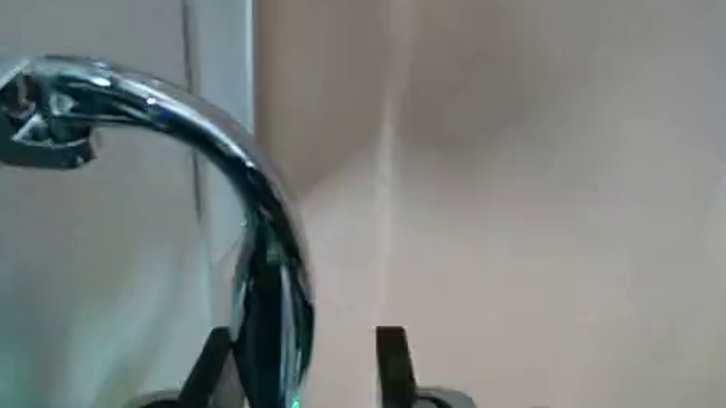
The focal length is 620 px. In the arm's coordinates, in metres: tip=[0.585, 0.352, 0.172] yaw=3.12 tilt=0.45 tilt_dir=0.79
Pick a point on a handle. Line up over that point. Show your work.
Handle: pixel (42, 105)
Going straight down, the gripper lands at: (311, 353)
Gap right in the picture ≈ -0.045 m
Gap up in the picture ≈ 0.070 m
Picture right, in the arm's axes = (cos(yaw), sin(yaw)) = (cos(3.12), sin(3.12)) = (-1.000, 0.022)
Picture up, in the arm's axes = (-sin(yaw), cos(yaw)) = (-0.022, -1.000)
Move = gap right · picture right + gap up · picture up = -0.045 · (-1.000, 0.022) + 0.070 · (-0.022, -1.000) = (0.043, -0.071) m
Goal = tip + move = (0.585, 0.352) + (0.043, -0.071) = (0.628, 0.281) m
Length of the move = √(0.043² + (-0.071)²) = 0.083 m
Already lined up (within 0.02 m)? 0.083 ≥ 0.02, so no
